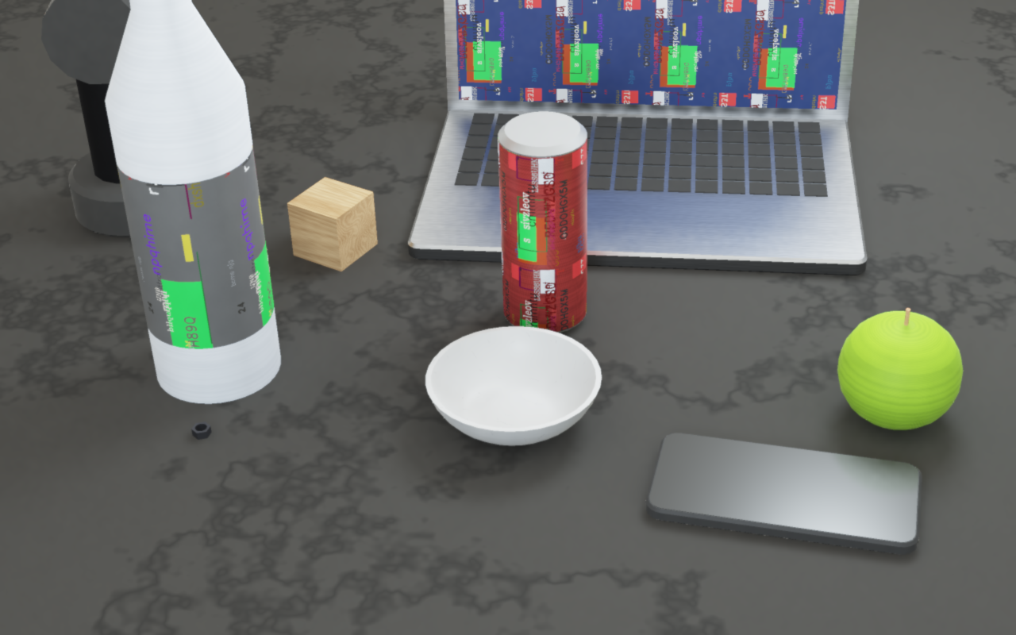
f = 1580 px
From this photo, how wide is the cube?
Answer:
~5.7 cm.
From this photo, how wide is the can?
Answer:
~5.1 cm.
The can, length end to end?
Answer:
~13.5 cm.
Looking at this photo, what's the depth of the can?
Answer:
~93.9 cm.
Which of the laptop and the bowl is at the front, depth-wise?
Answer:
The bowl.
